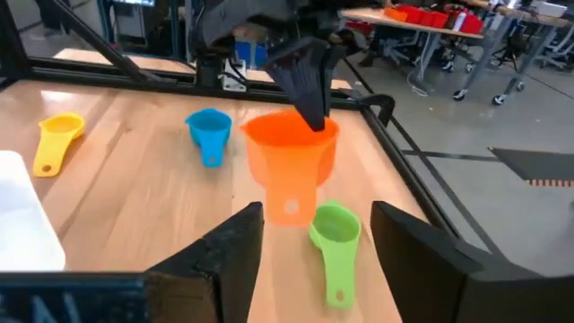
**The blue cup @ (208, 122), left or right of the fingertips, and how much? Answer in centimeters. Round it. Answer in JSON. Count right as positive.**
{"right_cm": -15}

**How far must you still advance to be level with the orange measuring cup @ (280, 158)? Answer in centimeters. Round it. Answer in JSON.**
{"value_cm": 9}

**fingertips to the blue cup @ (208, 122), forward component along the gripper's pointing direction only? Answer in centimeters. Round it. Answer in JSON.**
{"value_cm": 41}

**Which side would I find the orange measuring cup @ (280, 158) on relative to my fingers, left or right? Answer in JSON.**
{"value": "left"}

